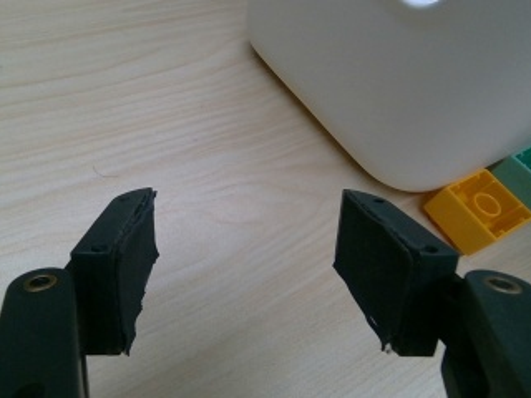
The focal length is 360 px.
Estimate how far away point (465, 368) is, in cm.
6.4
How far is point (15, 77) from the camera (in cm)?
20.7
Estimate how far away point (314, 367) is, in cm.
14.3
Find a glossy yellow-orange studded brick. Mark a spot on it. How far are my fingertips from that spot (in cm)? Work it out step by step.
Where the fingertips would meet: pixel (248, 222), depth: about 11.4 cm
Glossy yellow-orange studded brick: pixel (475, 209), depth: about 17.1 cm
Forward = object depth - fingertip depth = 17.1 - 11.4 = 5.7 cm
Right of the fingertips: about 11.4 cm
Down from the fingertips: about -0.2 cm
Total distance = sqrt(forward^2 + right^2 + down^2) = sqrt(5.7^2 + 11.4^2 + (-0.2)^2) = 12.7 cm
